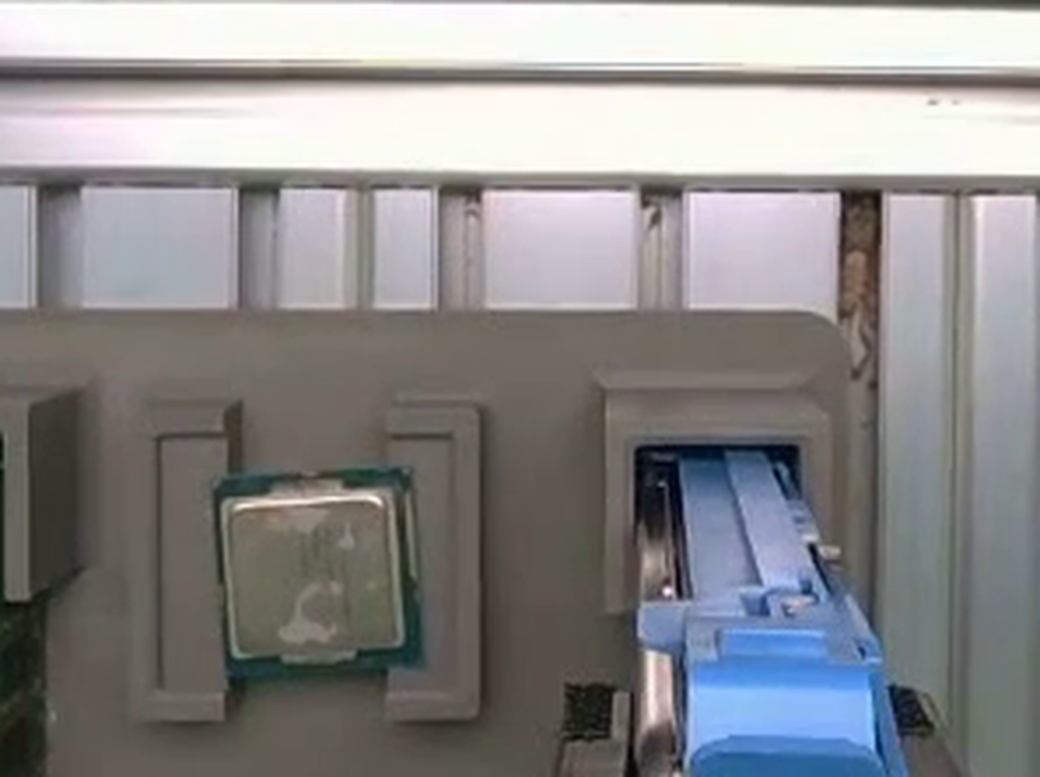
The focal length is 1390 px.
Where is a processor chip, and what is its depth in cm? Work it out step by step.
Pixel: (316, 547)
Endpoints: (220, 579), (416, 567)
Size in pixels = sqrt((416 - 220)**2 + (579 - 567)**2) = 196 px
Physical size ~ 3.6 cm
Depth = focal length * physical size / size in pixels = 1390 * 3.6 / 196 = 25.5 cm
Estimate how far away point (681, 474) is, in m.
0.226
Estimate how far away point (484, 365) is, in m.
0.268
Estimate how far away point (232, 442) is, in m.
0.260
